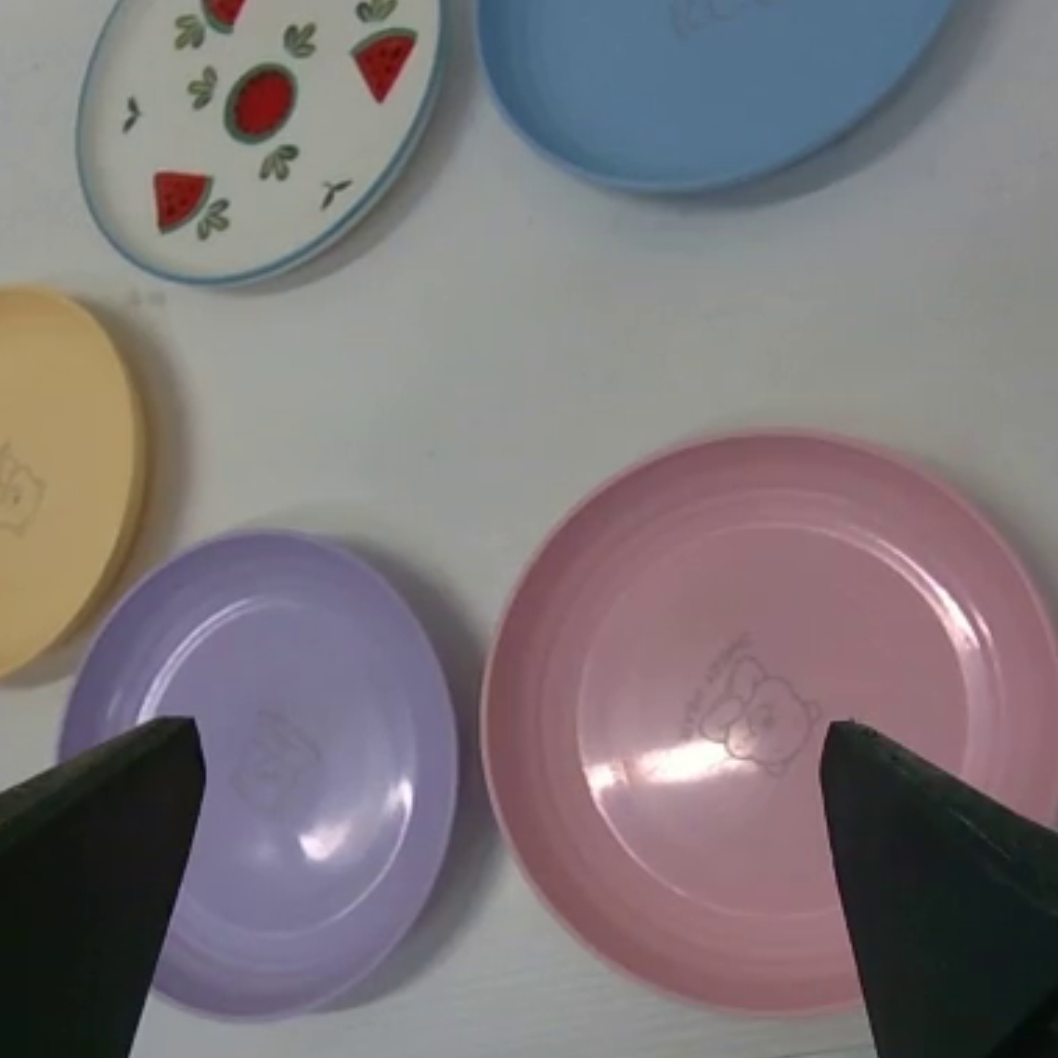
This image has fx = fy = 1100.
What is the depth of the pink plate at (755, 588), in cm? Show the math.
Actual size ~ 20.0 cm
Opposite edges: (554, 908), (976, 511)
Size in pixels = sqrt((976 - 554)**2 + (908 - 511)**2) = 579 px
Depth = focal length * actual size / size in pixels = 1100 * 20.0 / 579 = 38.0 cm
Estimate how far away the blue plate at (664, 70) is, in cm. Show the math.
Actual size ~ 16.8 cm
Opposite edges: (488, 69), (909, 69)
Size in pixels = 909 - 488 = 421 px
Depth = focal length * actual size / size in pixels = 1100 * 16.8 / 421 = 43.9 cm
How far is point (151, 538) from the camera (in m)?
0.51
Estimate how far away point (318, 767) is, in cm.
45.5
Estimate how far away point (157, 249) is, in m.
0.53
